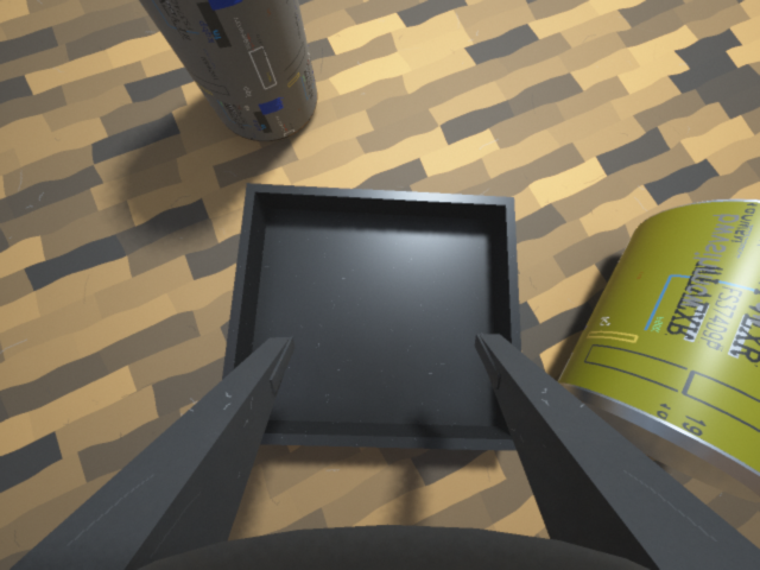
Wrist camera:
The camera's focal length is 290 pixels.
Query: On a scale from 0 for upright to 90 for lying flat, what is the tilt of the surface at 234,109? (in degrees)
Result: 0
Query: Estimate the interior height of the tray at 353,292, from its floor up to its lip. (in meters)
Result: 0.020
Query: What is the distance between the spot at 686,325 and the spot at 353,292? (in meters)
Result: 0.146
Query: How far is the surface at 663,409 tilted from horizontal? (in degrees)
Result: 43
